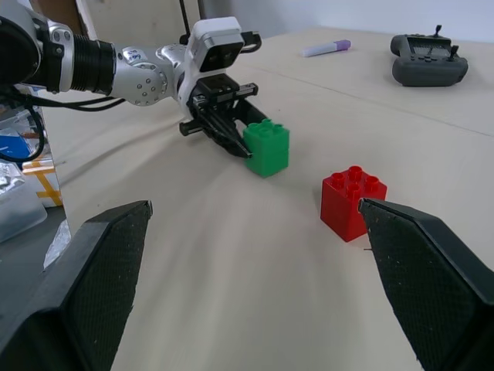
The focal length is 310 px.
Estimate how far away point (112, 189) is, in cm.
30.4
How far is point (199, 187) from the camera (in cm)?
29.2
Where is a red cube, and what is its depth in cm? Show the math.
Position in the image: (343, 188)
Edges: (332, 228), (364, 172)
Apparent span = √((364 − 332)² + (228 − 172)²) = 64 px
Physical span ≈ 4.7 cm
Distance = focal length × physical span ÷ apparent span = 310 × 4.7 ÷ 64 = 22.8 cm
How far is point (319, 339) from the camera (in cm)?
16.2
